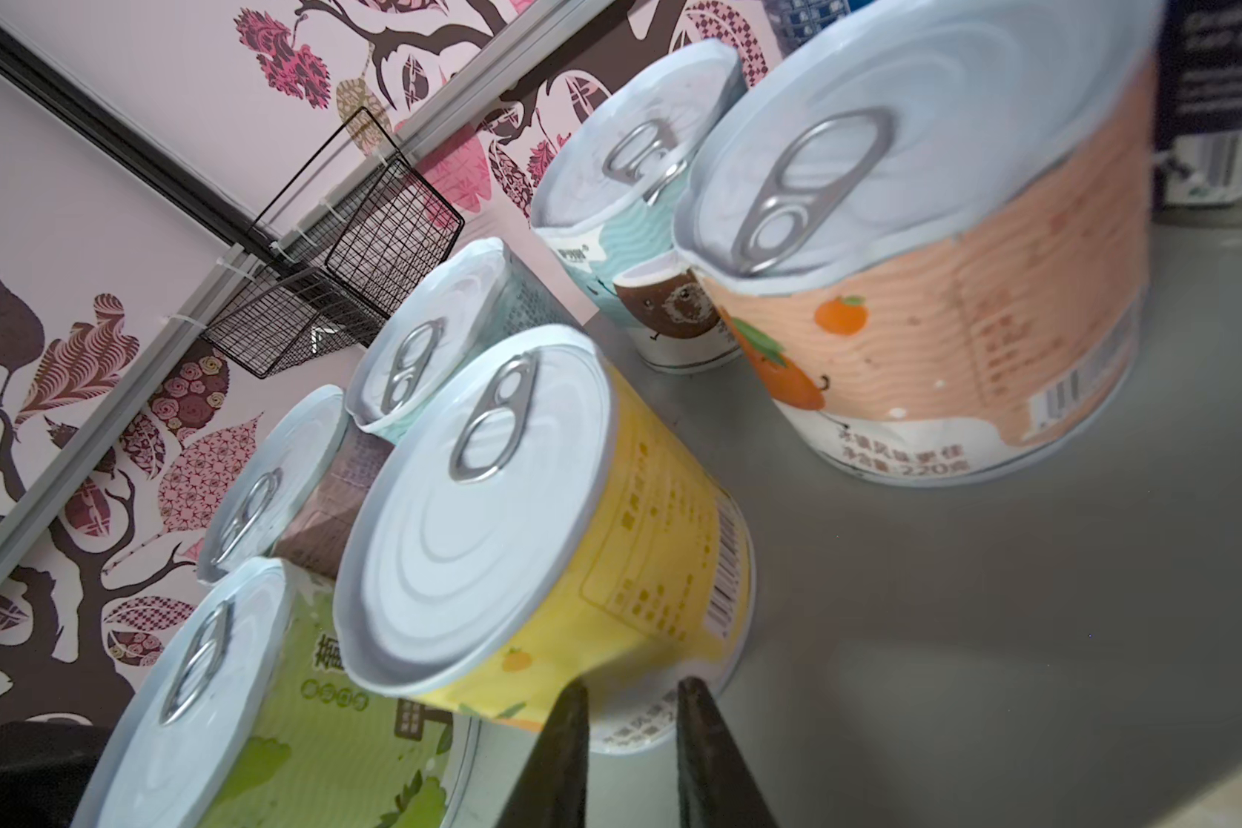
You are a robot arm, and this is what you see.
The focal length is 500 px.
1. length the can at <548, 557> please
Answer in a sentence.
The true length of the can at <548, 557>, not its pixel size, is 93 mm.
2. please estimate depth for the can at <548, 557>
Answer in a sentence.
The range from the camera to the can at <548, 557> is 76 mm.
